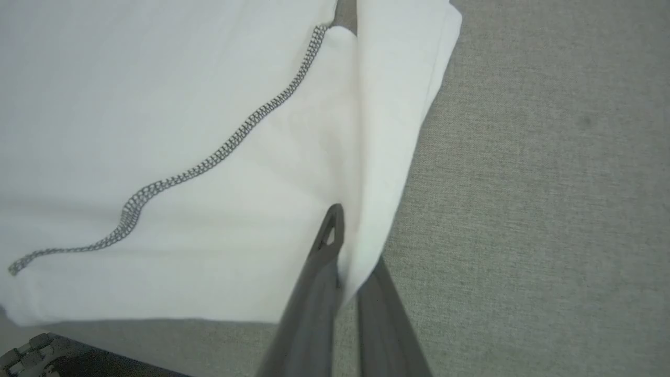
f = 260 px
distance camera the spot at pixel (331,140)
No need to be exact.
It's 0.14 m away.
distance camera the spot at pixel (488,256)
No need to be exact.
It's 0.13 m away.
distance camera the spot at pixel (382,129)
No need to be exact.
It's 0.12 m away.
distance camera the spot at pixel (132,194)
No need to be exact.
It's 0.15 m away.
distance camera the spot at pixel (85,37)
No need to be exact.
It's 0.19 m away.
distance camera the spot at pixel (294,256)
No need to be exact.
It's 0.13 m away.
